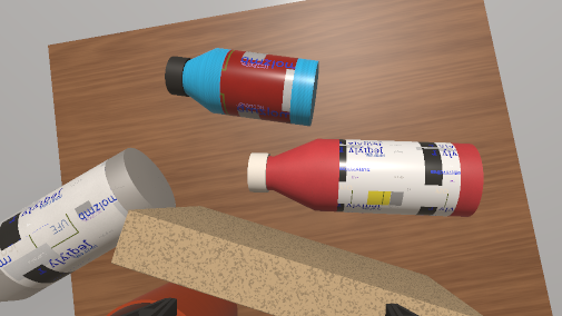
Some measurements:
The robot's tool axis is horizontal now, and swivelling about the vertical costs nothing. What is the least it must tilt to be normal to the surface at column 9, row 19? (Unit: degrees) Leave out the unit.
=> 90
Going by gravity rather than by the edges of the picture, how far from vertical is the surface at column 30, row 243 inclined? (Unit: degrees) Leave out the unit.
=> 83
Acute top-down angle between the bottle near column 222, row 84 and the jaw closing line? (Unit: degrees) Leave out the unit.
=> 7
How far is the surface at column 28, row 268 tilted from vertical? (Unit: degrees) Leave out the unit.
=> 55
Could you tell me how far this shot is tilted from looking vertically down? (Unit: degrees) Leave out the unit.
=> 9
